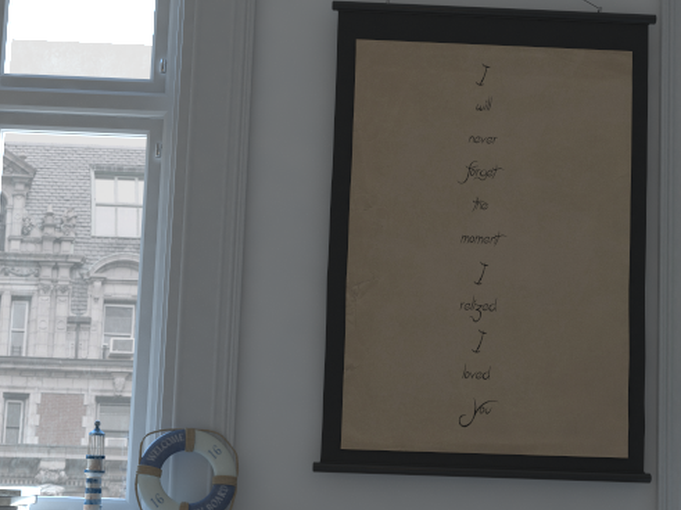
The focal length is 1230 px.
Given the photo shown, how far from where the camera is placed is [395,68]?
2.99 metres

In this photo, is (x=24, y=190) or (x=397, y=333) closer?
(x=397, y=333)

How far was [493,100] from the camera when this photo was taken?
298 cm

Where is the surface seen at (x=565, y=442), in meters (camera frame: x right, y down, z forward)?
(0.53, 0.44, 2.84)

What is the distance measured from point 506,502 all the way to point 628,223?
725 millimetres

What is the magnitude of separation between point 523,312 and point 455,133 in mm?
460

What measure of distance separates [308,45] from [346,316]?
0.68m

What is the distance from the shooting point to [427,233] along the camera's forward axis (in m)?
2.93

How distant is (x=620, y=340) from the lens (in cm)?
288

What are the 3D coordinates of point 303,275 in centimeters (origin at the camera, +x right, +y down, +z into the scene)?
(-9, 5, 295)

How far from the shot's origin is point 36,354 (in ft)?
10.0

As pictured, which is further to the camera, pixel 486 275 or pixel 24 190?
pixel 24 190

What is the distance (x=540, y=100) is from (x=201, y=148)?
82 cm

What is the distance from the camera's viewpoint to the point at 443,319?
2.89m

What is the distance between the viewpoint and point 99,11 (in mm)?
3198

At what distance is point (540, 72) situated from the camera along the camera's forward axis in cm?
299

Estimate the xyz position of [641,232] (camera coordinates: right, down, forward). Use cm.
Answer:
(72, -6, 292)

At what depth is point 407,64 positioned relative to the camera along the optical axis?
2990 millimetres

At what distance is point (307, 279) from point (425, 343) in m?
0.32

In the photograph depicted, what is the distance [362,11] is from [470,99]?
339mm
